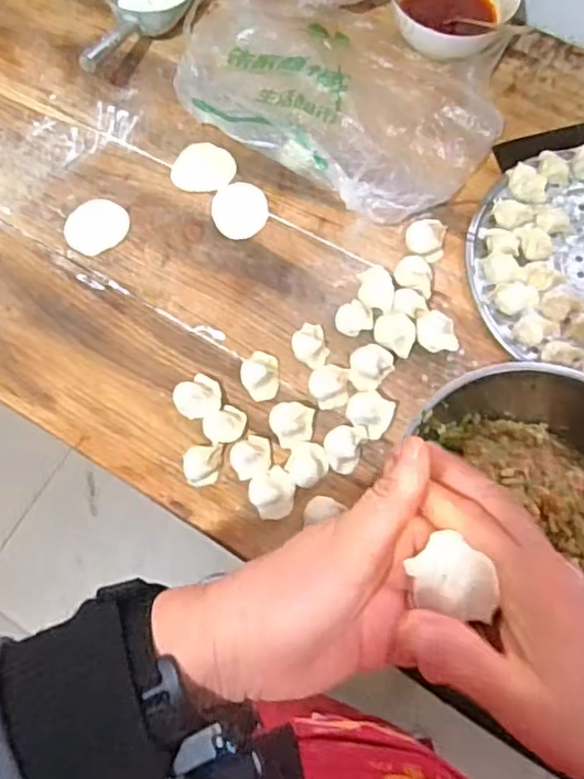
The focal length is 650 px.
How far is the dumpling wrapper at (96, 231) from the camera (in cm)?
68.7
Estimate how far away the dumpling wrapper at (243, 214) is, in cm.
69.1
